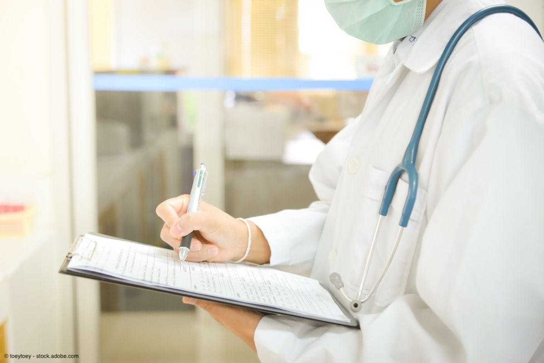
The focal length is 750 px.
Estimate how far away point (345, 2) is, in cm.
87.6
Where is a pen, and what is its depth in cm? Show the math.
Location: (193, 206)
Endpoints: (182, 262), (203, 164)
Apparent size = sqrt((203 - 182)**2 + (262 - 164)**2) = 100 px
Actual size ~ 12.0 cm
Depth = focal length * actual size / apparent size = 750 * 12.0 / 100 = 90.0 cm
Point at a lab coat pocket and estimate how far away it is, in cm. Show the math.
Location: (385, 239)
Endpoints: (381, 306), (388, 173)
Apparent size = sqrt((388 - 381)**2 + (306 - 173)**2) = 133 px
Actual size ~ 14.3 cm
Depth = focal length * actual size / apparent size = 750 * 14.3 / 133 = 80.6 cm
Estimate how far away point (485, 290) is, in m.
0.699
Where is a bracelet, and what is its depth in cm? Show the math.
Location: (248, 242)
Endpoints: (242, 260), (247, 221)
Apparent size = sqrt((247 - 242)**2 + (260 - 221)**2) = 39 px
Actual size ~ 5.0 cm
Depth = focal length * actual size / apparent size = 750 * 5.0 / 39 = 96.2 cm
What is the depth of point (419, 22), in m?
0.838
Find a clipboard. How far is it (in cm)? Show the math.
Location: (188, 294)
Endpoints: (65, 259), (358, 326)
Apparent size = sqrt((358 - 65)**2 + (326 - 259)**2) = 301 px
Actual size ~ 30.1 cm
Depth = focal length * actual size / apparent size = 750 * 30.1 / 301 = 75.0 cm
